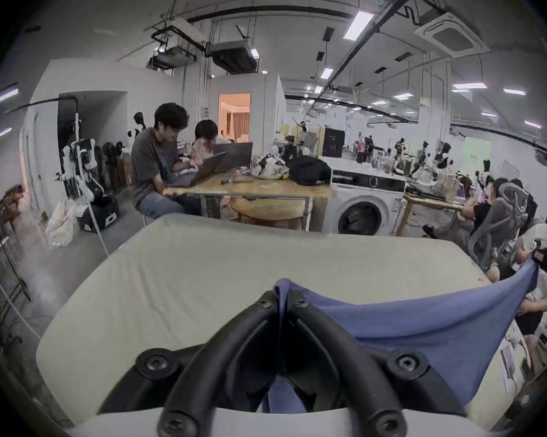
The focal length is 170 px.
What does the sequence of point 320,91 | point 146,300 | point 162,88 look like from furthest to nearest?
point 320,91
point 162,88
point 146,300

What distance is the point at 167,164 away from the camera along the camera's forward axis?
115.3cm

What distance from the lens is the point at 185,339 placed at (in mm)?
349

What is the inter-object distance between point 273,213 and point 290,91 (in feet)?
23.563

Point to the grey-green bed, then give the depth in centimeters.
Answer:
[208,281], 54.8 centimeters

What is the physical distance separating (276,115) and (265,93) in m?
0.867

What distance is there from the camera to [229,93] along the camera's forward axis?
4638 millimetres

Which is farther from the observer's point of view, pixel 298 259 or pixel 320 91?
pixel 320 91

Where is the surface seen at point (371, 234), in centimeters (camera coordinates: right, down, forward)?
(76.7, 12.6, 122.4)

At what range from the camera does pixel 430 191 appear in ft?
3.458

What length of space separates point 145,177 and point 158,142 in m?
0.272

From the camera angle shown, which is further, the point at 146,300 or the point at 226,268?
the point at 226,268

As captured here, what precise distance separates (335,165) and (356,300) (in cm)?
89.7

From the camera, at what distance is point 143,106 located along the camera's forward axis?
3050mm

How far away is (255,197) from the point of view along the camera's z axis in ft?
5.251

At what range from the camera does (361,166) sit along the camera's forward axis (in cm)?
117.9

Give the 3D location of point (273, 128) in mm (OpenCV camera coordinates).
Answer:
(-1, -2980, 5305)

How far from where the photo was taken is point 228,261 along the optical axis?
651 millimetres
